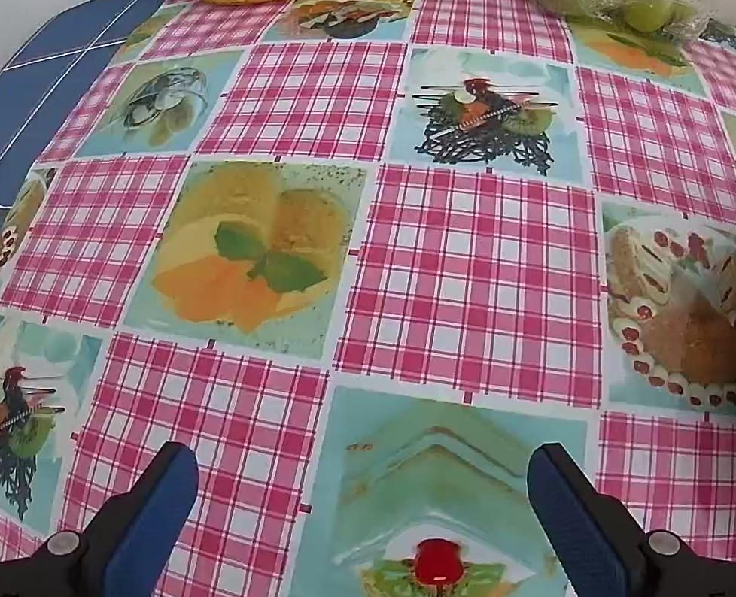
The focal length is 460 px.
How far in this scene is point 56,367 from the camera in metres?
0.220

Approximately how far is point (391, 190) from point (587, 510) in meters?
0.203

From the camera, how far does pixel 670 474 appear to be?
0.547 feet

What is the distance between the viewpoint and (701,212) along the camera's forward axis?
0.227m

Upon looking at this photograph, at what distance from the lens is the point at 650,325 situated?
0.201 meters

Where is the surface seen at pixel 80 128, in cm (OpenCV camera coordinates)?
(-24.2, -14.8, 31.9)

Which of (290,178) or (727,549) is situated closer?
(727,549)

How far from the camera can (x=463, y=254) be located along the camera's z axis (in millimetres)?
228

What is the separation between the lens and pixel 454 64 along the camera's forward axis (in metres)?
0.296

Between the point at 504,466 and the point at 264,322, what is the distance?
0.426ft

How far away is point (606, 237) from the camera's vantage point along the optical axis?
0.737 feet

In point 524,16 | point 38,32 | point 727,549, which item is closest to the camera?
point 727,549

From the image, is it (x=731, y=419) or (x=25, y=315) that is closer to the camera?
(x=731, y=419)

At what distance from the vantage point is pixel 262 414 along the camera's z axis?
200mm

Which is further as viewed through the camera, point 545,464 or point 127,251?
point 127,251

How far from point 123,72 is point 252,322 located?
0.307m

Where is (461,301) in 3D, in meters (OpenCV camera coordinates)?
(0.044, 0.001, 0.217)

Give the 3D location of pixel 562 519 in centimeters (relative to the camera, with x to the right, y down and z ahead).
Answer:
(4.3, 4.7, 8.6)

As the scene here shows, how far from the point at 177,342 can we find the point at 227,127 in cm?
15.6

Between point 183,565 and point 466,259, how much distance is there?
0.651ft

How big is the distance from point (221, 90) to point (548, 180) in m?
0.239

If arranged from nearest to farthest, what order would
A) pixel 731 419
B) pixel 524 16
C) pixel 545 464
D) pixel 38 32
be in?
pixel 545 464 < pixel 731 419 < pixel 524 16 < pixel 38 32

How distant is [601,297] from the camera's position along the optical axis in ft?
0.691
